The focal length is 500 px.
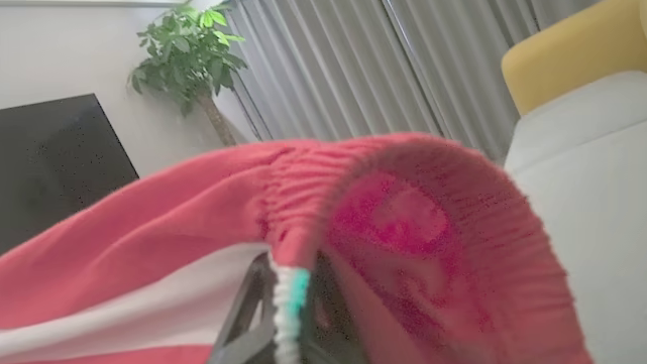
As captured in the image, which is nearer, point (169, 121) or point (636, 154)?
point (636, 154)

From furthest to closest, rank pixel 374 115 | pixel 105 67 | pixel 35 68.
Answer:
pixel 374 115
pixel 105 67
pixel 35 68

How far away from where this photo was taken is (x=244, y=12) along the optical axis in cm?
413.8

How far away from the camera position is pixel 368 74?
152.69 inches

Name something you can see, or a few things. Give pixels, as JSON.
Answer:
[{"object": "gathered elastic waistband", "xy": [426, 167]}]

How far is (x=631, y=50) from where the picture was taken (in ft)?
7.882

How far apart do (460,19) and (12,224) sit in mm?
3027

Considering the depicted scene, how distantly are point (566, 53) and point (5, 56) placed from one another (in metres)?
2.930

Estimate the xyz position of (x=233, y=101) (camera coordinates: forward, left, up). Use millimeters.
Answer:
(4265, 770, 685)

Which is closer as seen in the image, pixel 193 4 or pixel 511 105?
pixel 511 105

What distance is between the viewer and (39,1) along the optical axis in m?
2.975

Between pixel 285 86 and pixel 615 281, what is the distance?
12.086 ft

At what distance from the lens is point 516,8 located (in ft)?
11.197

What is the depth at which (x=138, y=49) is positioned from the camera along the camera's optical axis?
3557mm

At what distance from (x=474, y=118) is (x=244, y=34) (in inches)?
77.03

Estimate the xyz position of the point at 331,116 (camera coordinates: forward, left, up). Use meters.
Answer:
(4.071, -0.059, 0.521)

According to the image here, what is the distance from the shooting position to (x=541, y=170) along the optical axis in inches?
53.06

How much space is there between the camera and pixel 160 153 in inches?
130.61
